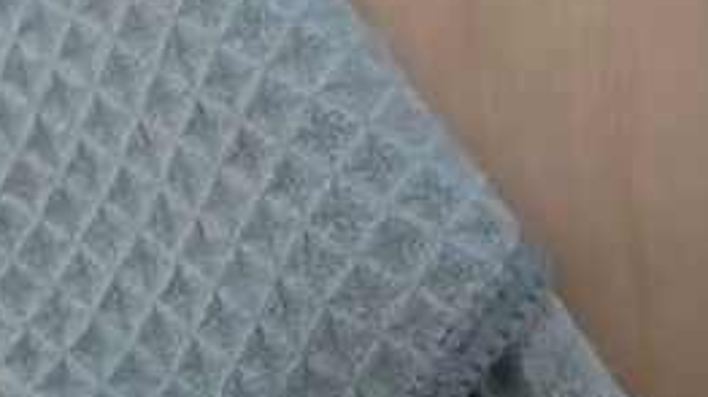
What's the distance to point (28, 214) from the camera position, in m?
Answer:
Looks like 0.120 m.
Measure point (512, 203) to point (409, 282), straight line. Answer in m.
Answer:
About 0.025 m.
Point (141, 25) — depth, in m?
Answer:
About 0.122 m from the camera.
